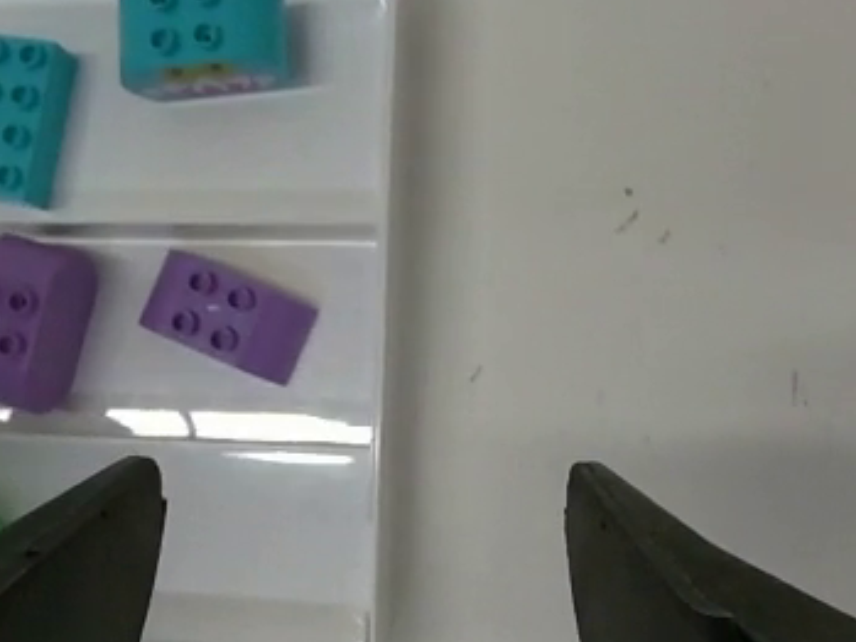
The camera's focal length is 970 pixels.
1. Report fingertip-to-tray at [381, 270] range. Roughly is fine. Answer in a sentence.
The tray at [381, 270] lies roughly 8 inches from the fingertips.
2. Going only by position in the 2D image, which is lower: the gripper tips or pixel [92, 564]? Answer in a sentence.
Pixel [92, 564] is lower in the 2D image.
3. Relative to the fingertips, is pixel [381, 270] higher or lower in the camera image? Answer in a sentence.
Pixel [381, 270] is higher in the camera image.
